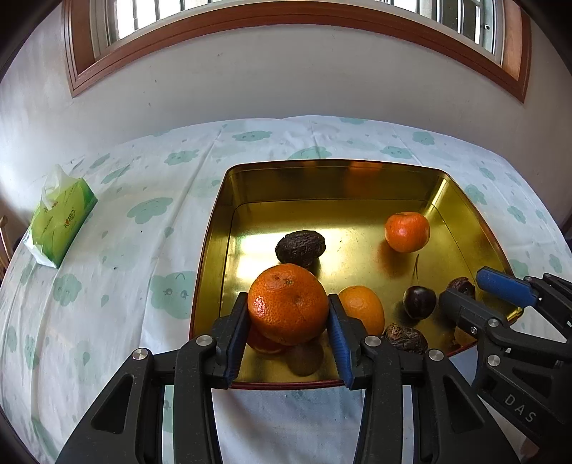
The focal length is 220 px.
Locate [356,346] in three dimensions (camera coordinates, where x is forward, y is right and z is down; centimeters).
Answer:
(7.3, 2.6, 3.9)

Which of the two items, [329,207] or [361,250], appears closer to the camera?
[361,250]

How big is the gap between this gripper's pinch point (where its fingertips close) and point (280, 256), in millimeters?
41

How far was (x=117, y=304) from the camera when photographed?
0.153 metres

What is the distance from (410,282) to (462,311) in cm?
7.2

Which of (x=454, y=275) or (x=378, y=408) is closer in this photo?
(x=378, y=408)

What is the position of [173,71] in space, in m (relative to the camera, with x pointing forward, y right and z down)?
(0.381, -0.295, -0.440)

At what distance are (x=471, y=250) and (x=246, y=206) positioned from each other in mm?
239

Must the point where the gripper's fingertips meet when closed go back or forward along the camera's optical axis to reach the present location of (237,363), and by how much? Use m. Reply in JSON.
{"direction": "back", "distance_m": 0.053}

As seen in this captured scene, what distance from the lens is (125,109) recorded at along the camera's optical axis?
43.6 centimetres

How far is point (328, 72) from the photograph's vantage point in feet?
1.326

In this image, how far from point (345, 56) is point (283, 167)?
1.412ft

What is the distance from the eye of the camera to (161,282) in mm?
170

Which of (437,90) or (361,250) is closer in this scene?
(361,250)

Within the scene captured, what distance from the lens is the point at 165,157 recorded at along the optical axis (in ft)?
1.043

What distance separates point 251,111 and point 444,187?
483 mm

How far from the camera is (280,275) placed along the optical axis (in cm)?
10.5

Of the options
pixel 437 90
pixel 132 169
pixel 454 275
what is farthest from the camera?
pixel 437 90

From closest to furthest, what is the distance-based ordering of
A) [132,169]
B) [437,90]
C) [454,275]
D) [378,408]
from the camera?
[378,408] → [454,275] → [132,169] → [437,90]

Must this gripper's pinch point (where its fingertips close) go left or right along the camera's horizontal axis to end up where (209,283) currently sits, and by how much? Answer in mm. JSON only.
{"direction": "left", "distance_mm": 50}

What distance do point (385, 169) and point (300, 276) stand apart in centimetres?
15.9

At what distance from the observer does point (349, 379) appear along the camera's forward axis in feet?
0.210

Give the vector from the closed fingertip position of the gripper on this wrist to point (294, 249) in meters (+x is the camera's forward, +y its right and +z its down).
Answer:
(0.026, 0.005, -0.029)

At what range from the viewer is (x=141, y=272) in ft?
0.576

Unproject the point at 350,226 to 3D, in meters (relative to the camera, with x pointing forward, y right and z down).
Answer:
(0.206, 0.061, -0.015)

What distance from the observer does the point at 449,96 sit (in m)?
0.389

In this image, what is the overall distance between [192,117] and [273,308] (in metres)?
0.595
